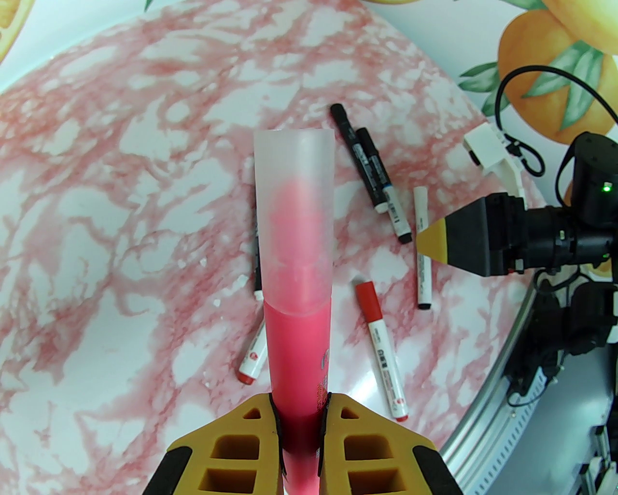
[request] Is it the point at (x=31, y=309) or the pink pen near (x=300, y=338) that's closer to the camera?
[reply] the pink pen near (x=300, y=338)
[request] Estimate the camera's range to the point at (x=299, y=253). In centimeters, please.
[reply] approx. 6.3 centimetres
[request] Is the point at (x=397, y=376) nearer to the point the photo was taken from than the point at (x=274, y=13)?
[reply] yes
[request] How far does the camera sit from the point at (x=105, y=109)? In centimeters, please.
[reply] approx. 28.5 centimetres
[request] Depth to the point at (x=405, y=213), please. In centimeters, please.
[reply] approx. 36.0 centimetres
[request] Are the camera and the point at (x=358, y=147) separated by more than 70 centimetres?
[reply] no
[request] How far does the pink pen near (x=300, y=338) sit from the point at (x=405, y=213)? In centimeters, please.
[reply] approx. 32.0 centimetres
